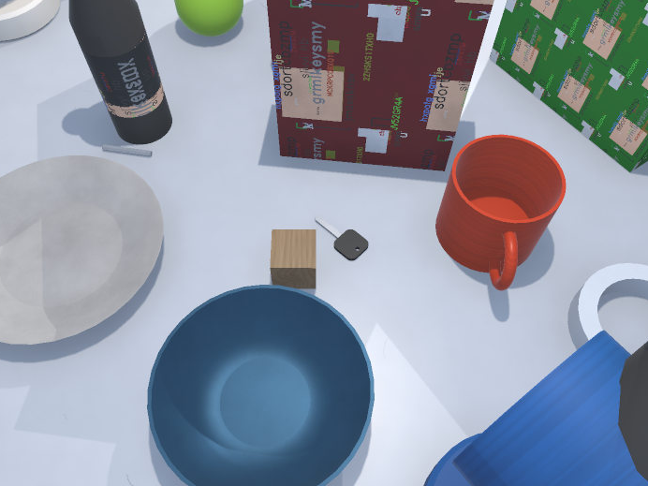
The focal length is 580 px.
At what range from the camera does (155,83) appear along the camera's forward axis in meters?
0.563

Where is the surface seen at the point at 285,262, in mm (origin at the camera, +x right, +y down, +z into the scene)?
(-33, 16, 489)

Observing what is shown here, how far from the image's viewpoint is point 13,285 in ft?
1.686

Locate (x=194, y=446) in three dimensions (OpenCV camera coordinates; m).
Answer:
(-0.096, 0.150, 0.430)

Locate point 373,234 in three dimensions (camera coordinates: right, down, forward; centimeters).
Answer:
(4.6, -0.8, 54.9)

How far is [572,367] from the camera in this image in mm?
245

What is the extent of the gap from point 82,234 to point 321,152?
24.2 centimetres

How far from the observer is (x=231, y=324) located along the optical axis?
1.572ft

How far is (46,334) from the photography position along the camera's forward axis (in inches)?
18.55

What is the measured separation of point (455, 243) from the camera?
0.518 m

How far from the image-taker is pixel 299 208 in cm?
56.4

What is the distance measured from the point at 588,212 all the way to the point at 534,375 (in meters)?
0.181

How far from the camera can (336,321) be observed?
1.518 ft

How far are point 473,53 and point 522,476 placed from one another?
33.2 cm

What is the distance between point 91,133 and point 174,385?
0.310 meters

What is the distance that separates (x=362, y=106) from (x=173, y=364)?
0.902ft

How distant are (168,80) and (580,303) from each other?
48.3 centimetres

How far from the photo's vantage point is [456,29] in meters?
0.446
